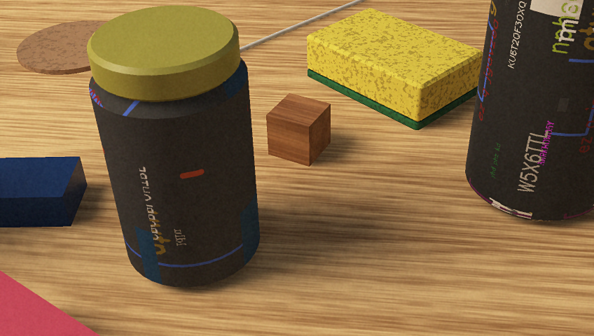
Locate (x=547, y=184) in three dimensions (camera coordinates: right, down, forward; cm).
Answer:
(12.7, 0.8, 34.8)

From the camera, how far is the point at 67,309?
327 millimetres

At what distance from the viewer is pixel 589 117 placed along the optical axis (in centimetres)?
32.3

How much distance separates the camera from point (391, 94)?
0.444 metres

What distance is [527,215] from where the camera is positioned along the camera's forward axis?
0.362m

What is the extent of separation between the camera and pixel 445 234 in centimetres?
36.3

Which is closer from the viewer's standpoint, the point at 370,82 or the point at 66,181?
the point at 66,181

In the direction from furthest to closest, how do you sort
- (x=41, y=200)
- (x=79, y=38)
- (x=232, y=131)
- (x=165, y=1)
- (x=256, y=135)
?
(x=165, y=1), (x=79, y=38), (x=256, y=135), (x=41, y=200), (x=232, y=131)

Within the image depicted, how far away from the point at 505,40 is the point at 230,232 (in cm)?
15.7

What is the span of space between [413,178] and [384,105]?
7.0cm

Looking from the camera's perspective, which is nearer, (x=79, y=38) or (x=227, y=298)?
(x=227, y=298)

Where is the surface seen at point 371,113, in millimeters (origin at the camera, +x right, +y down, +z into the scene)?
(50, -37, 461)

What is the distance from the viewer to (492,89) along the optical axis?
343 mm

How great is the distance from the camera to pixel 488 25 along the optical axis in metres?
0.340

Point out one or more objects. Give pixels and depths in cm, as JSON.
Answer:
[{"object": "jar", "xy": [177, 141], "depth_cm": 27.9}, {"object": "block", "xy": [298, 129], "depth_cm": 40.1}]

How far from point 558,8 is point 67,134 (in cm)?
30.7

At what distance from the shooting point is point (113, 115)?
277 millimetres

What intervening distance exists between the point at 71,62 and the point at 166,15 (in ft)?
0.804
